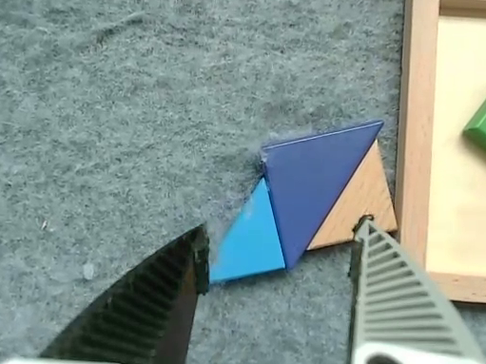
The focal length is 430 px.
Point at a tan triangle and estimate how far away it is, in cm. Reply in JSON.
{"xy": [358, 207], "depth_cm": 15.8}
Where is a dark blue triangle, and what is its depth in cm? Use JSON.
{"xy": [313, 175], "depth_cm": 15.8}
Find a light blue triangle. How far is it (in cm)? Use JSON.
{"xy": [251, 241], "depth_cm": 15.8}
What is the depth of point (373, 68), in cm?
16.9
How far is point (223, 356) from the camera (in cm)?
16.5
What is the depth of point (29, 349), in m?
0.166
